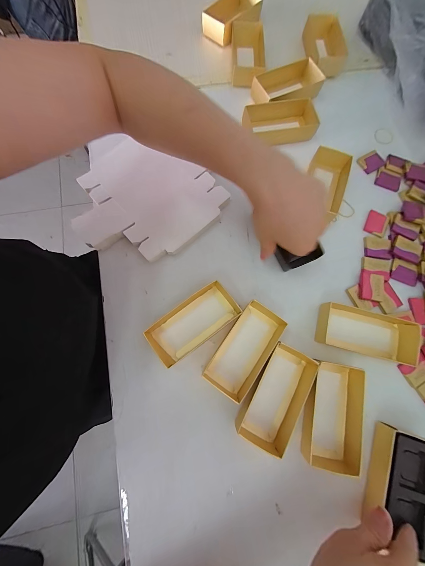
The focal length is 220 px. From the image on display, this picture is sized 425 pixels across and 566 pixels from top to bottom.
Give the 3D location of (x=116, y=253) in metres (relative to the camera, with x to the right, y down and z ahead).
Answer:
(-0.138, -0.042, 0.310)

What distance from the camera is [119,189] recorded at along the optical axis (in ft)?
1.05

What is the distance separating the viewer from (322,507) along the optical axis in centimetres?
25.6

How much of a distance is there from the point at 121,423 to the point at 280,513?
8.48 inches

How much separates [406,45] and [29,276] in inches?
27.09

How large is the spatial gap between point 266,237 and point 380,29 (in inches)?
19.59

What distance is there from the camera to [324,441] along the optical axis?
275 mm

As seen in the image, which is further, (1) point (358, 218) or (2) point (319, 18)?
(2) point (319, 18)

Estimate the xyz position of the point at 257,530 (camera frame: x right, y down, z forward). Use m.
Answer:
(0.052, 0.285, 0.249)

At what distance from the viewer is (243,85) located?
0.40m

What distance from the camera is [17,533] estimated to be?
0.78 m

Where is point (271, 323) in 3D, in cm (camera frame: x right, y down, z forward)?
(8.3, 5.6, 30.2)

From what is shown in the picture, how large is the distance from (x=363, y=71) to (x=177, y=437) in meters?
0.70

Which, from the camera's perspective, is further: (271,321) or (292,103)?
(292,103)

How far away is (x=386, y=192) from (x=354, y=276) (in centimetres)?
16.6

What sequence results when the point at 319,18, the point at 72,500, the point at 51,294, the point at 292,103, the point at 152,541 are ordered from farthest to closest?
the point at 72,500 → the point at 319,18 → the point at 292,103 → the point at 51,294 → the point at 152,541

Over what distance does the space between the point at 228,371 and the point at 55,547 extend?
3.900 ft

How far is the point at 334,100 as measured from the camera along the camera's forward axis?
400 millimetres

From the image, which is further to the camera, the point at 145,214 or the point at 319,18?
the point at 319,18

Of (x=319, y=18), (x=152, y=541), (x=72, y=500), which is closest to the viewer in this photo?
(x=152, y=541)

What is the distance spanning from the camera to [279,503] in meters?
0.26

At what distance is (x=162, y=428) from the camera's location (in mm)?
272

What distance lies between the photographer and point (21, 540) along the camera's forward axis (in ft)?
2.57
